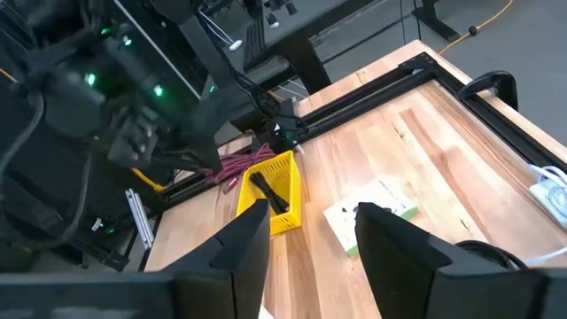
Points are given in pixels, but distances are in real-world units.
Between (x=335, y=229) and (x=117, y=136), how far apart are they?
1.029 ft

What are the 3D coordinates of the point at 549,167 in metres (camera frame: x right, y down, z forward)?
(0.296, 0.007, 0.324)

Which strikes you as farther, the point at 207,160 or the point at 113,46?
the point at 207,160

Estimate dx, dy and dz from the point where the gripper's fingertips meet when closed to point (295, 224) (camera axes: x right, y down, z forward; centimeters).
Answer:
(0.0, 8.9, 38.0)

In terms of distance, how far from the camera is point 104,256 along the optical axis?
2.479 m

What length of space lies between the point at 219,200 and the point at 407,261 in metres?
0.643

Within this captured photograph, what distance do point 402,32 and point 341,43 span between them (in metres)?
0.681

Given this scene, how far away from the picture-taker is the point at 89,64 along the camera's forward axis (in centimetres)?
26.5

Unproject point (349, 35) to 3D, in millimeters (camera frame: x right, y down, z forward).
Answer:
(639, -1343, 3054)

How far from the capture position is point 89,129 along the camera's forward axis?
0.913 ft

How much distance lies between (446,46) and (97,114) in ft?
7.743

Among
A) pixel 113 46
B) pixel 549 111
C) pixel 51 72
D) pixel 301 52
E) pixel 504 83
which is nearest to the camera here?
pixel 51 72

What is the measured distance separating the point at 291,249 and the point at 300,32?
0.620 m

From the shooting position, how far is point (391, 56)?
0.719m

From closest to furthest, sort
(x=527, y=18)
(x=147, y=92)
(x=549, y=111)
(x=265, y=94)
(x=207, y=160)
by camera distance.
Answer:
(x=147, y=92) → (x=207, y=160) → (x=265, y=94) → (x=549, y=111) → (x=527, y=18)

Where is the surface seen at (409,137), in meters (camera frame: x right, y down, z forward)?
(0.212, -0.041, 0.507)

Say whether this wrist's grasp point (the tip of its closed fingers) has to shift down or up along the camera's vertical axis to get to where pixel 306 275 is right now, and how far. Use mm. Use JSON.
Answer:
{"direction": "down", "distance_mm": 151}

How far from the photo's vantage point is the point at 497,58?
172.0 cm

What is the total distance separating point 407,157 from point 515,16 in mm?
2159

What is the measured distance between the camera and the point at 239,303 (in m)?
0.065

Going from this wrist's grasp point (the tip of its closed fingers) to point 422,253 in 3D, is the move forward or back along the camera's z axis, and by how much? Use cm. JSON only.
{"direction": "back", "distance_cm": 4.5}

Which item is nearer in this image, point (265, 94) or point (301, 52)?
point (265, 94)

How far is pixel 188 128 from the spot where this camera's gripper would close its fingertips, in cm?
26.1

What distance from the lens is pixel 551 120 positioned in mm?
1298

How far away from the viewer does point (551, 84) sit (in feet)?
4.663

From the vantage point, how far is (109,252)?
251.5 centimetres
